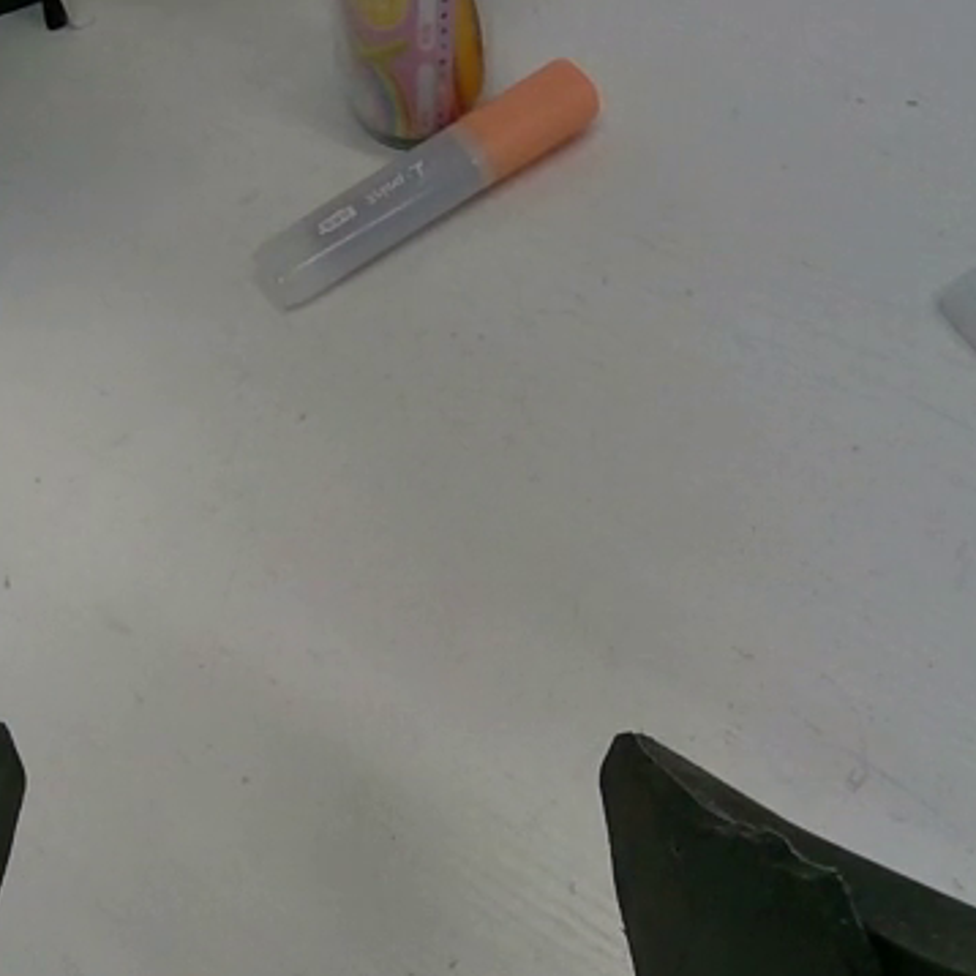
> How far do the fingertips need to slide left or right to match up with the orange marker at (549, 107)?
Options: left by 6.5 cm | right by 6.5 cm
right by 6.5 cm
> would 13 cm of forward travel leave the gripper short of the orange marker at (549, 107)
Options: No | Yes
Yes
